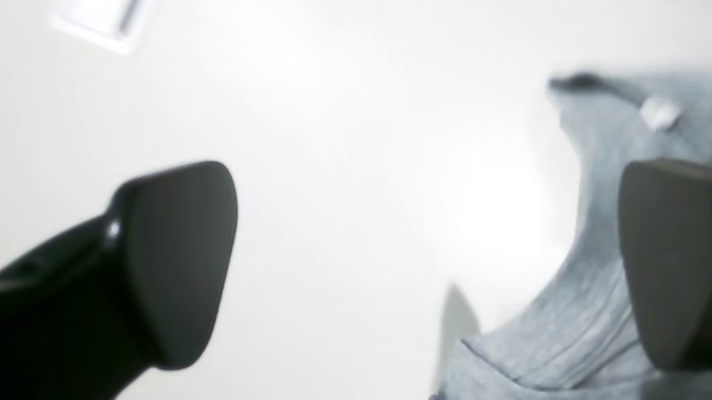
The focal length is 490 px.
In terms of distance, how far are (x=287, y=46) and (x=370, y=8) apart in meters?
0.053

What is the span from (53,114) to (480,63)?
0.313m

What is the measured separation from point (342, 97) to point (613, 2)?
139mm

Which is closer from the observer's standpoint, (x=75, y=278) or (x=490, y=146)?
(x=75, y=278)

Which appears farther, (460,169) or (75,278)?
(460,169)

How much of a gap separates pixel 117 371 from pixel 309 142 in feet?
0.669

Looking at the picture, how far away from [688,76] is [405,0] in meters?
0.143

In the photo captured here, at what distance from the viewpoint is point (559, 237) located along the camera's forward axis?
199 mm

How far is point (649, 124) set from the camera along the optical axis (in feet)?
0.590

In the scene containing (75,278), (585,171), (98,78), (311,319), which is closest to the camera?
(75,278)

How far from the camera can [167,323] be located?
0.081m

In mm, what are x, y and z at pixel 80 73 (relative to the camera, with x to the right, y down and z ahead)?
(-189, -89, 377)

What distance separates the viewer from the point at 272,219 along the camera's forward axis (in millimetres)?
276

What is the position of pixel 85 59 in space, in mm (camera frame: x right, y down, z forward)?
(-186, -99, 377)

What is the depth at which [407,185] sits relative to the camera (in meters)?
0.240

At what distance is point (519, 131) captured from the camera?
21.6 cm

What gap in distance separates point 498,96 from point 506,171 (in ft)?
0.121

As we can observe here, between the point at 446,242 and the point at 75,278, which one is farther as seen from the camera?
the point at 446,242

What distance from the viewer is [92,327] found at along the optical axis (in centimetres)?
7.0

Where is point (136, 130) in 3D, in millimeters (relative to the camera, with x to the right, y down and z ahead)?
(-137, -45, 339)

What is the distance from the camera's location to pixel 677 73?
0.181 meters

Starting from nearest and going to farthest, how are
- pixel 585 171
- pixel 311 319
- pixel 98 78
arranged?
pixel 585 171
pixel 311 319
pixel 98 78

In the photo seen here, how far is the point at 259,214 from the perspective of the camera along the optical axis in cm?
28.1
